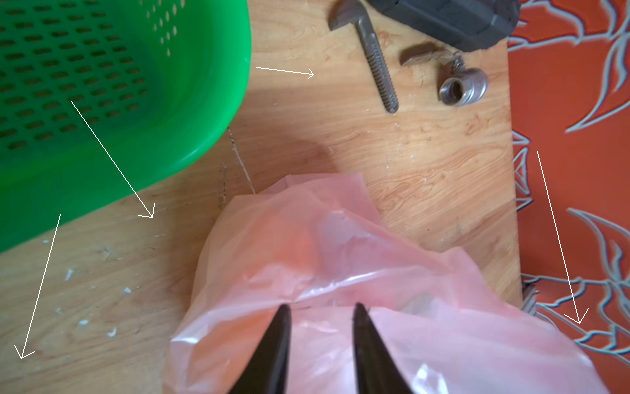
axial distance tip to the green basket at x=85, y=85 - 91 millimeters
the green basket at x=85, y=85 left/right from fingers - Left 144 millimeters
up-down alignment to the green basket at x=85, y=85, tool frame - Up 80 millimeters
